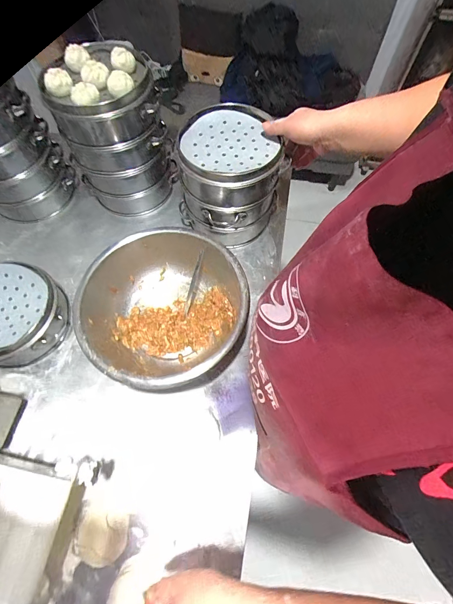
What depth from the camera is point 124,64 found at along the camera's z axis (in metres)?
0.534

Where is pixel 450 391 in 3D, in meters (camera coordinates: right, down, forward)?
(0.106, 0.043, 0.145)

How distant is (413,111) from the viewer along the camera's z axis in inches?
17.66

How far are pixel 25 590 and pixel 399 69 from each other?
7.607 ft

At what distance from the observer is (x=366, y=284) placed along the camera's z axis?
15.3cm

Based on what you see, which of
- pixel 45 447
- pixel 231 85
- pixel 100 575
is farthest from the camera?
pixel 231 85

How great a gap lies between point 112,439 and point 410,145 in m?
0.573

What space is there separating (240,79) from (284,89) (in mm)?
257

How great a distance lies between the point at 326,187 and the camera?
1809mm

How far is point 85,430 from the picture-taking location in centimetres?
54.3

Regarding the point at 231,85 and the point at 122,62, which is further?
the point at 231,85

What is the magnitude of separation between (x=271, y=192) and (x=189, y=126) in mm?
196

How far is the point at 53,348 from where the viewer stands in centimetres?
59.3

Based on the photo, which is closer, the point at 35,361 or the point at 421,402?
the point at 421,402

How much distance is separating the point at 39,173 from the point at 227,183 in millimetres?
459

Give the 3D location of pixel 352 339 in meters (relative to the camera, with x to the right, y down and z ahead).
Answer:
(0.080, 0.024, 0.196)

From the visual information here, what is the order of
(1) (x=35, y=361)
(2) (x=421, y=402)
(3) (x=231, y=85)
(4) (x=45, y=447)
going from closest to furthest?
(2) (x=421, y=402)
(4) (x=45, y=447)
(1) (x=35, y=361)
(3) (x=231, y=85)

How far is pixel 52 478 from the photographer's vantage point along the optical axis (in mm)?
401

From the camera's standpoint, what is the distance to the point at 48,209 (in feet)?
2.414

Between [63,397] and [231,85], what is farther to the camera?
[231,85]

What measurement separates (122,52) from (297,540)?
139.6 cm

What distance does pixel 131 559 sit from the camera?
44.9cm

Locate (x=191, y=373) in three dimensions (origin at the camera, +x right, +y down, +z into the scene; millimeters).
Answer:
(-54, 110, 470)
